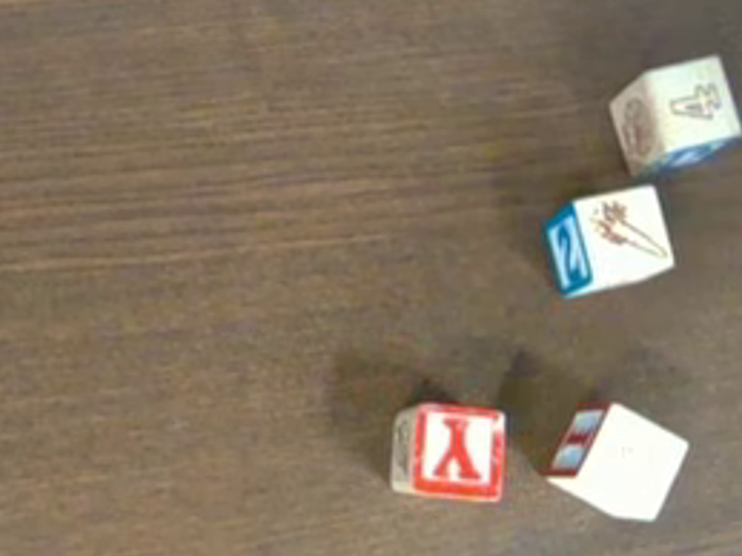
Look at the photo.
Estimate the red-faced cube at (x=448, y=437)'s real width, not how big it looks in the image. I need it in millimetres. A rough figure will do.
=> about 38 millimetres
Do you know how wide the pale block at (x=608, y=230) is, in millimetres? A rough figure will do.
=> about 39 millimetres
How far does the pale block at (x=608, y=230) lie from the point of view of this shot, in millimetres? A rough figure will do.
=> about 324 millimetres
